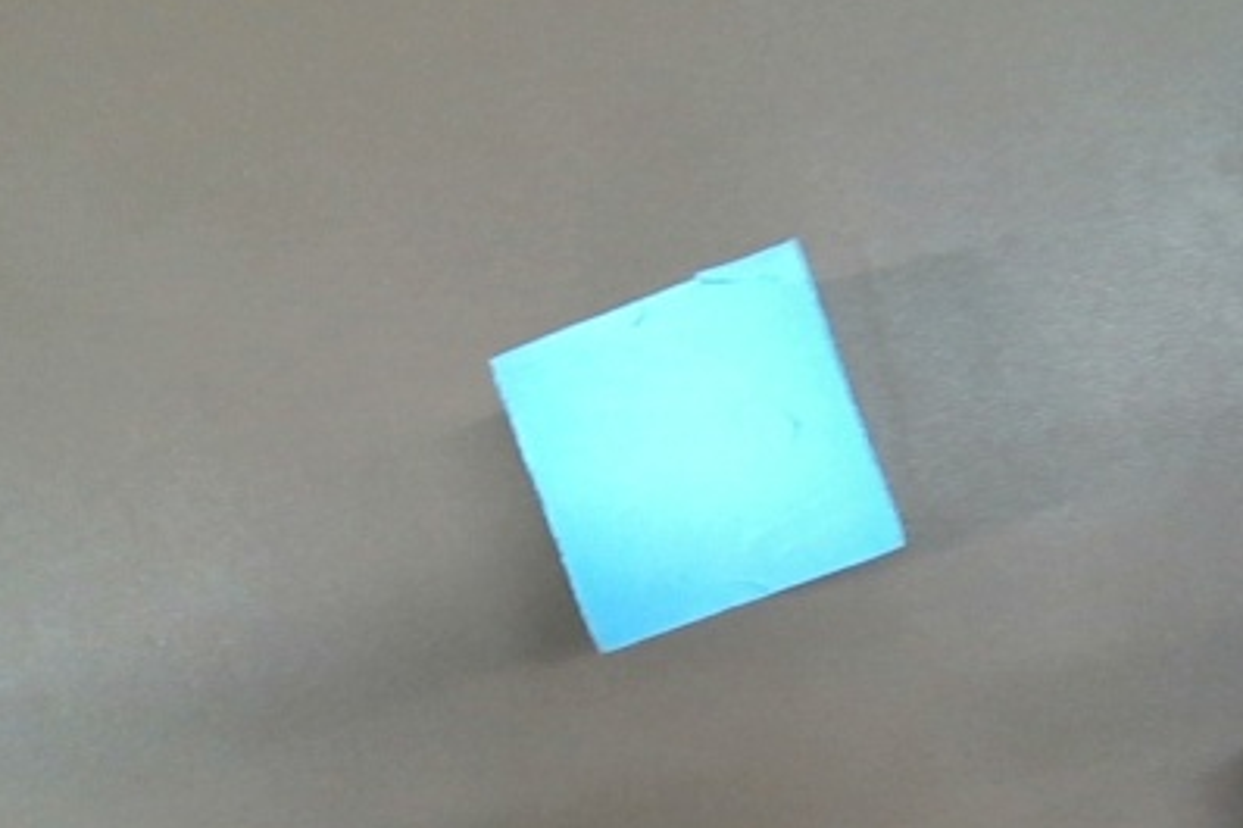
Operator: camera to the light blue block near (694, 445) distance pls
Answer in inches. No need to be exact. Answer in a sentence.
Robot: The range from the camera to the light blue block near (694, 445) is 9 inches.
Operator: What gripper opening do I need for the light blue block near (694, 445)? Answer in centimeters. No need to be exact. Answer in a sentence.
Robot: A grasp on the light blue block near (694, 445) requires a jaw opening of about 6 centimeters.
